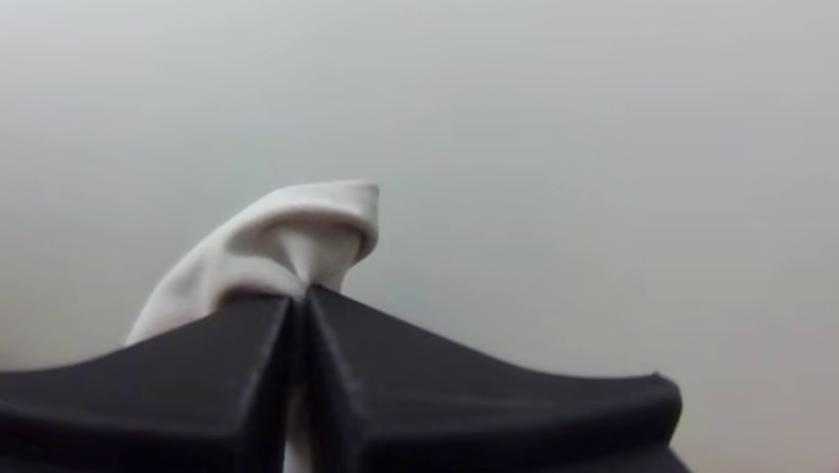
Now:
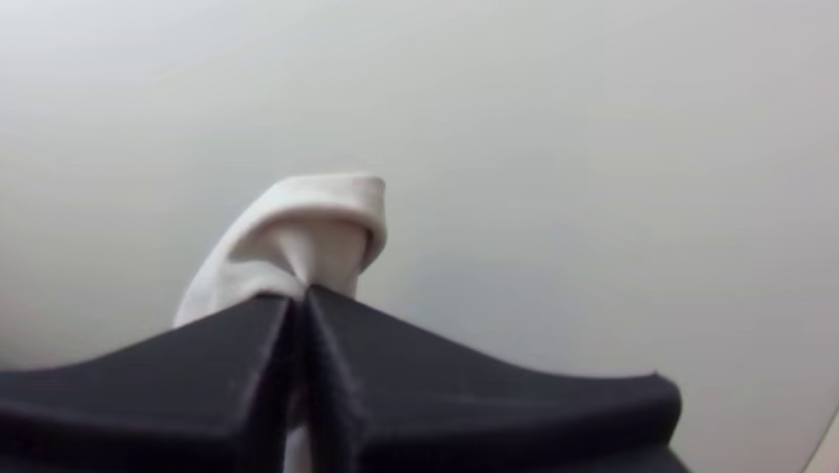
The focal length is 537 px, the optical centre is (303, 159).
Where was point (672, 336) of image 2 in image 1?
[714, 393]
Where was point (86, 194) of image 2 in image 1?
[48, 180]
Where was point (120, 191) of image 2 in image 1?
[88, 180]
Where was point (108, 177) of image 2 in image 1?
[75, 162]
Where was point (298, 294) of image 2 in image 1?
on the gripper
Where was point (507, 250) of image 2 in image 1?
[552, 289]
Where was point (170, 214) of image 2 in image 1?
[145, 214]
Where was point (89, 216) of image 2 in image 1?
[49, 206]
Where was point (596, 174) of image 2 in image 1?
[662, 207]
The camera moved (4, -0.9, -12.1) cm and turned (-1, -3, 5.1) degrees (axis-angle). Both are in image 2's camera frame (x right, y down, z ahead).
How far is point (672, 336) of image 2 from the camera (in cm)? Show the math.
Match in image 1: (714, 393)
Lens distortion: too large to triangulate
Depth ~ 51.9 cm
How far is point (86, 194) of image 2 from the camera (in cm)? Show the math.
Match in image 1: (48, 180)
Lens distortion: too large to triangulate
Depth ~ 78.0 cm
